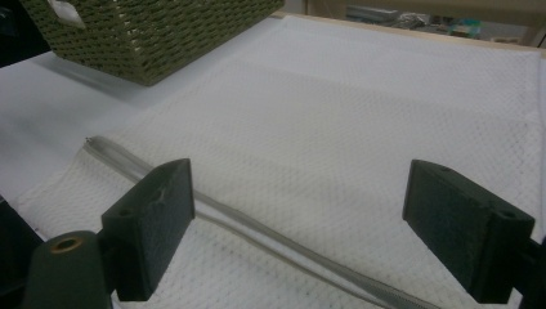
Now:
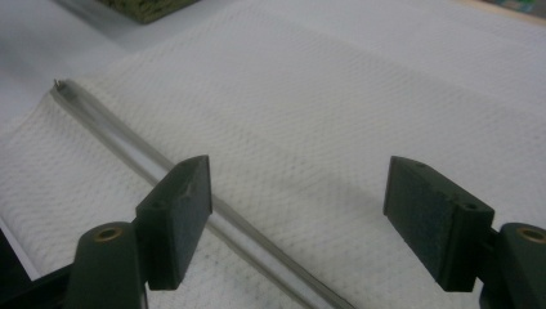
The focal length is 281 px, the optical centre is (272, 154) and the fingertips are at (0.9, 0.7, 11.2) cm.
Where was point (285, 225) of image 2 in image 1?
[290, 221]
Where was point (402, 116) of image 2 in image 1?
[378, 129]
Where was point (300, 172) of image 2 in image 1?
[296, 180]
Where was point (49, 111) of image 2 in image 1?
[84, 162]
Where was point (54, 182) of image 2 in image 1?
[97, 216]
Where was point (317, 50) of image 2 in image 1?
[297, 87]
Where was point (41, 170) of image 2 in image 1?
[85, 208]
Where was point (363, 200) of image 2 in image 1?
[356, 195]
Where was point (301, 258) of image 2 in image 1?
[307, 242]
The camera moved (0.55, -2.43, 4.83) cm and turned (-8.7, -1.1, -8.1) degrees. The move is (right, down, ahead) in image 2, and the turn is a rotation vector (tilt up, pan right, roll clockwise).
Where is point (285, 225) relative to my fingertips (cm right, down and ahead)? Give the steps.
Match in image 1: (290, 221)
Lens distortion: small
With the camera's turn undone = (290, 221) rotated by (8.7, 1.1, 8.1) degrees = (288, 180)
Disparity in y = 180 − 225 = -45 px
Pixels from centre = 180 − 154 = 26 px
Depth = (focal length × move down − pixels from centre × move ahead) / disparity = (281 × (-2.43) − 26 × 4.83) / (-45) = (-682.83 − 125.58) / (-45) = -808.41 / (-45) = 18.0 cm
Right of the camera = (x − centre x) × depth / focal length = (285 − 272) × 18.0 / 281 = 0.8 cm
Down from the camera = (y − centre y) × depth / focal length = (225 − 154) × 18.0 / 281 = 4.5 cm
Offset = (right, down, depth) − fingertips = (0.8, 4.5, 18.0) − (0.9, 0.7, 11.2) = (-0.1, 3.8, 6.8) cm
Between the fingers? no
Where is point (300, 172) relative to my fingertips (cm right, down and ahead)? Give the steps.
Match in image 1: (296, 180)
Lens distortion: small
With the camera's turn undone = (296, 180) rotated by (8.7, 1.1, 8.1) degrees = (300, 141)
Disparity in y = 141 − 172 = -31 px
Pixels from centre = 141 − 154 = -13 px
Depth = (focal length × move down − pixels from centre × move ahead) / disparity = (281 × (-2.43) − (-13) × 4.83) / (-31) = (-682.83 − (-62.79)) / (-31) = -620.04 / (-31) = 20.0 cm
Right of the camera = (x − centre x) × depth / focal length = (300 − 272) × 20.0 / 281 = 2.0 cm
Down from the camera = (y − centre y) × depth / focal length = (172 − 154) × 20.0 / 281 = 1.3 cm
Offset = (right, down, depth) − fingertips = (2.0, 1.3, 20.0) − (0.9, 0.7, 11.2) = (1.1, 0.6, 8.8) cm
Between the fingers? no
